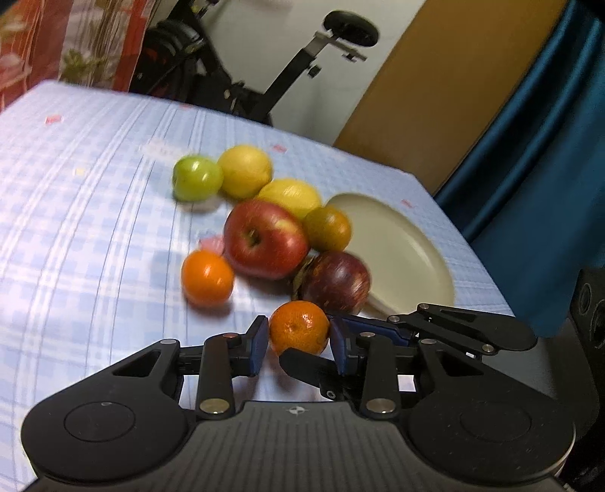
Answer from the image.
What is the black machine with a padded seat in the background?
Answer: An exercise bike
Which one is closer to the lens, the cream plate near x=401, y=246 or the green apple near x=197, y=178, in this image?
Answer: green apple
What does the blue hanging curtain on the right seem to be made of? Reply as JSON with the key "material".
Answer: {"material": "fabric"}
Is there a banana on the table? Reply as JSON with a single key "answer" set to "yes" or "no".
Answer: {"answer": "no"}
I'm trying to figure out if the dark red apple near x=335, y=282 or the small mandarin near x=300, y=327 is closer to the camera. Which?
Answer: small mandarin
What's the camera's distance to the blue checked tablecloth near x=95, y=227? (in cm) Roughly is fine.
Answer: 19
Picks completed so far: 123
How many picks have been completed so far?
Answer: 123 picks
